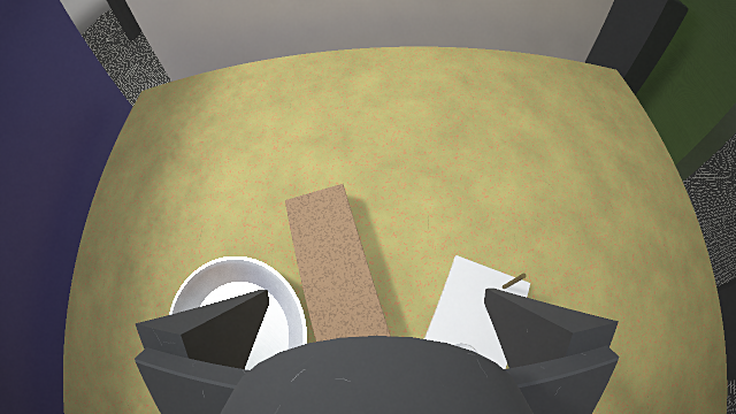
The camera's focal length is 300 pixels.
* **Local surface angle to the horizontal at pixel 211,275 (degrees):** 44°
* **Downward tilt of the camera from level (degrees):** 63°
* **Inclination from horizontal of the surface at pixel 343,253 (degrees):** 0°
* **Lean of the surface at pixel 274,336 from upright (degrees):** 90°
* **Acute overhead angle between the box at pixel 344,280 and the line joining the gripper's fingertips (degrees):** 73°
